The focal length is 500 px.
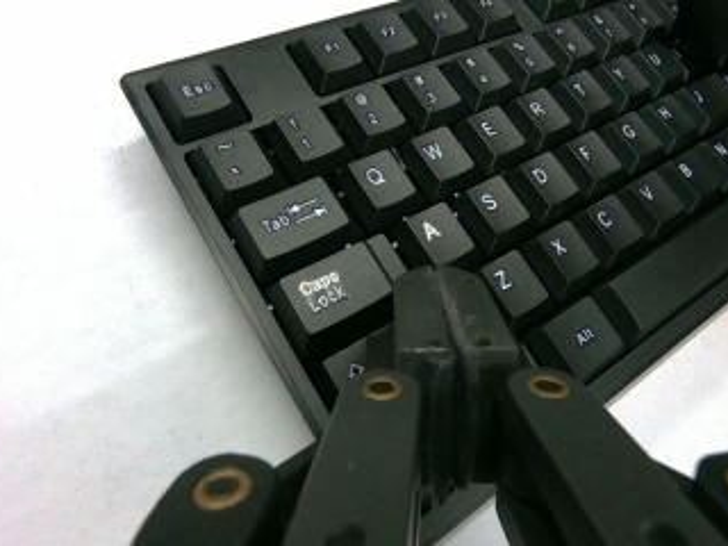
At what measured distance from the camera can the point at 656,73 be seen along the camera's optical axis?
0.157 metres

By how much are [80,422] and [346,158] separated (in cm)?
8.4

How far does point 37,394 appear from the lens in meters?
0.108

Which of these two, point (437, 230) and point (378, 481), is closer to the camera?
point (378, 481)

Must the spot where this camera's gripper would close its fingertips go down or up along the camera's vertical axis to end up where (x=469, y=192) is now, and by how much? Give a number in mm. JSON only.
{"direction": "up", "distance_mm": 28}

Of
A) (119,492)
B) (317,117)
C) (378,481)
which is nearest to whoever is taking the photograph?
(378,481)

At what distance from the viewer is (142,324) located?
118 mm

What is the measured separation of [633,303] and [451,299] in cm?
6.5

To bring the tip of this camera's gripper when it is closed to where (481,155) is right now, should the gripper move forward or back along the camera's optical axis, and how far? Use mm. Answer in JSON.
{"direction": "forward", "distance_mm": 20}

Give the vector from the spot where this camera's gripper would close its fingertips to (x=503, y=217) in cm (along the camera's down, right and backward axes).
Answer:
(-2.2, 1.9, -1.1)

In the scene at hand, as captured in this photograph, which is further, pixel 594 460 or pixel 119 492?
pixel 119 492

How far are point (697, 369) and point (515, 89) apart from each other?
0.098 metres

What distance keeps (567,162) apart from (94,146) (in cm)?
13.0

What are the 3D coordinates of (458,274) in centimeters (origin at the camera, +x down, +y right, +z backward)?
(0.0, 1.8, -9.2)

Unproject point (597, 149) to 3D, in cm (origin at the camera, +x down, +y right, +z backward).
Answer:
(-3.6, 6.7, -13.8)

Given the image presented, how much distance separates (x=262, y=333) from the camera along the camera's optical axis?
0.106 metres

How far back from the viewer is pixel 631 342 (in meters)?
0.120

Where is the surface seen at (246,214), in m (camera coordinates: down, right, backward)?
(-0.013, -0.026, -0.112)

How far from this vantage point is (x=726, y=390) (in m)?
0.136

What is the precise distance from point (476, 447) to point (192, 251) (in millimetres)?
87

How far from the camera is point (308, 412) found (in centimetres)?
9.7

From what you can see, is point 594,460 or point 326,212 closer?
point 594,460

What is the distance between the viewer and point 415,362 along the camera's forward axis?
74 millimetres

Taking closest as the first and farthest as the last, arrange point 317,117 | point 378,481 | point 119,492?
point 378,481
point 119,492
point 317,117

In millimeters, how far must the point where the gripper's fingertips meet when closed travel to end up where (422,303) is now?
29

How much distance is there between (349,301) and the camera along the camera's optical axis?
10.8 cm

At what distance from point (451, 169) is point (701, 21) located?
0.114 metres
